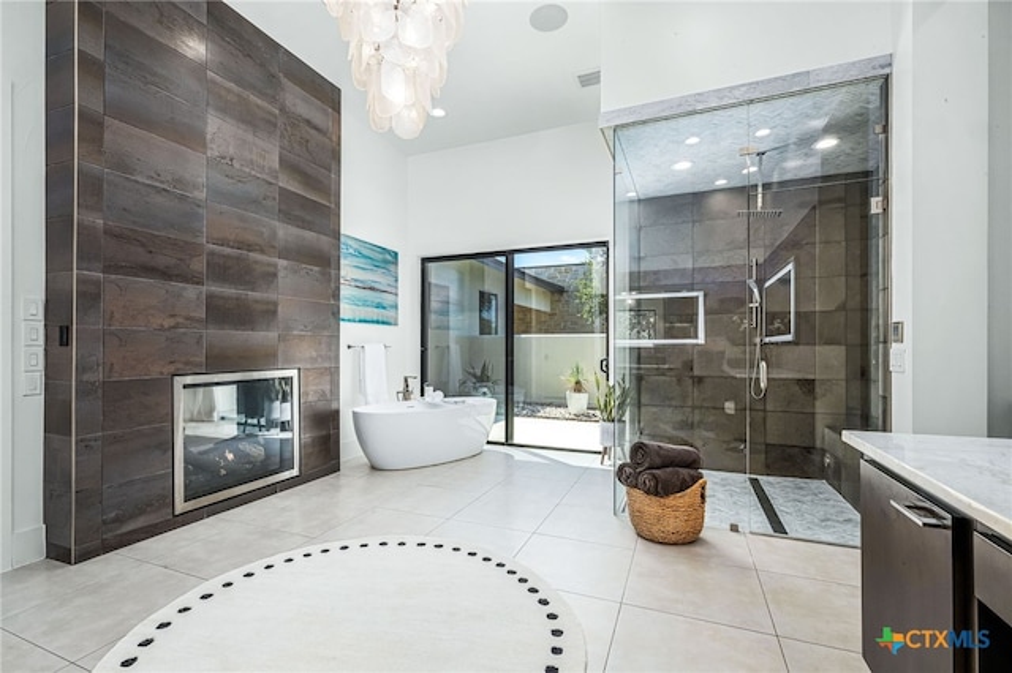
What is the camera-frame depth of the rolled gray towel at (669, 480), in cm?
250.4
